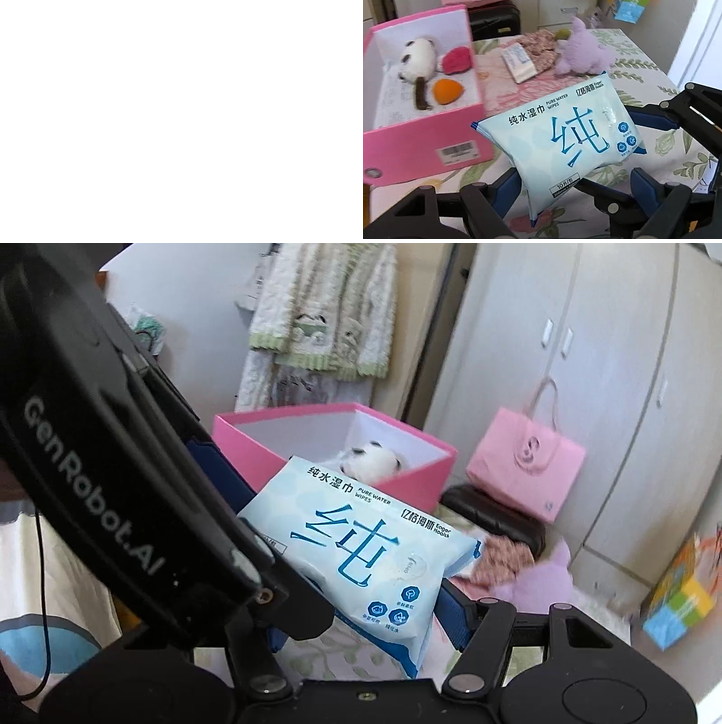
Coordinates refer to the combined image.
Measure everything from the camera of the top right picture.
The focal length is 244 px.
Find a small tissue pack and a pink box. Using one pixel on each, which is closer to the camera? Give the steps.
Small tissue pack: at (519, 64), depth ≈ 42.0 cm
Pink box: at (409, 149), depth ≈ 23.1 cm
Comparison: 23.1 < 42.0
Closer to the camera: pink box
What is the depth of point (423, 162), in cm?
25.7
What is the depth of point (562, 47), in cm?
46.2
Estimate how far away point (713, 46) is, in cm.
83.6
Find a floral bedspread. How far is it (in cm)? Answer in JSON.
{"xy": [653, 74], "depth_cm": 50.6}
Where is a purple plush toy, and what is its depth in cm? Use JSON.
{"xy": [585, 58], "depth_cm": 42.5}
